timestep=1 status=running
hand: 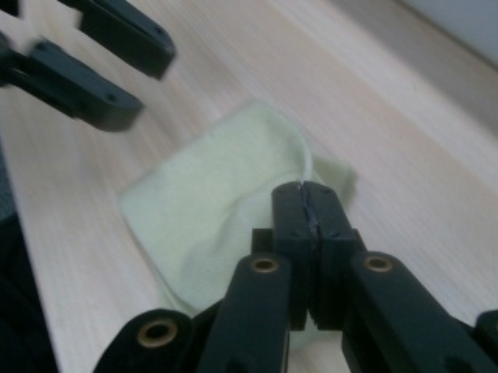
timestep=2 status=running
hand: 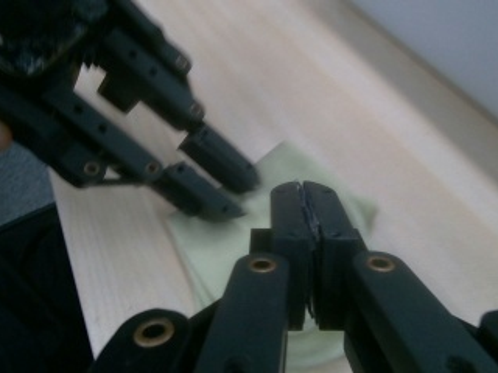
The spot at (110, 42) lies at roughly 0.144m from the camera.
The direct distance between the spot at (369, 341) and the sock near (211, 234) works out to 0.128m.
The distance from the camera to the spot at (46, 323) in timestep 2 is 0.256m.
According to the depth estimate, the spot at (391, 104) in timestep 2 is 0.211m from the camera.
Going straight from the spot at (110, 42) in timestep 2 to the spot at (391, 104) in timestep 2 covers 0.163m.
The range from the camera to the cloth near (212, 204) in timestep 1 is 0.139m.
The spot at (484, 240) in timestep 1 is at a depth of 0.132m.
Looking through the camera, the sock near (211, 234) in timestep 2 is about 0.180m away.
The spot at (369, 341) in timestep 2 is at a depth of 0.059m.
